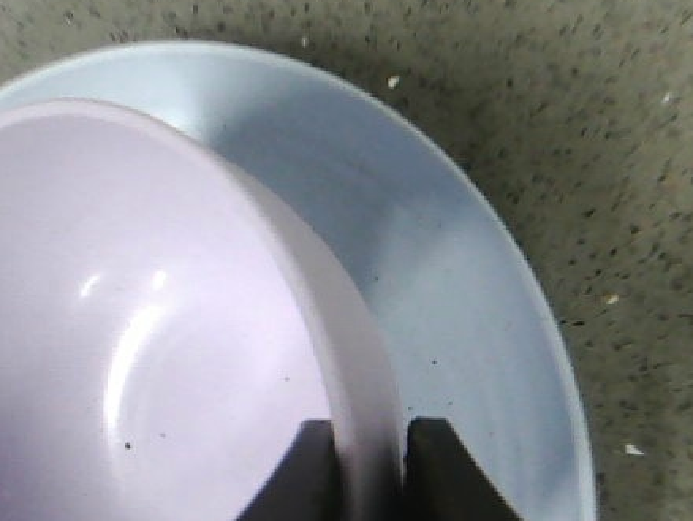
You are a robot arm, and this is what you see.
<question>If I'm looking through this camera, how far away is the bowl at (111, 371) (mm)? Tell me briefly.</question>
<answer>189 mm from the camera.</answer>
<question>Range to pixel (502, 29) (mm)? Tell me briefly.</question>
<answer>The camera is 202 mm from pixel (502, 29).</answer>
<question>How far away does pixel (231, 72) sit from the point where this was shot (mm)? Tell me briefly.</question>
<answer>Roughly 196 mm.</answer>
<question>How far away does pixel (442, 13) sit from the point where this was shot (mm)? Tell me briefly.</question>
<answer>Roughly 208 mm.</answer>
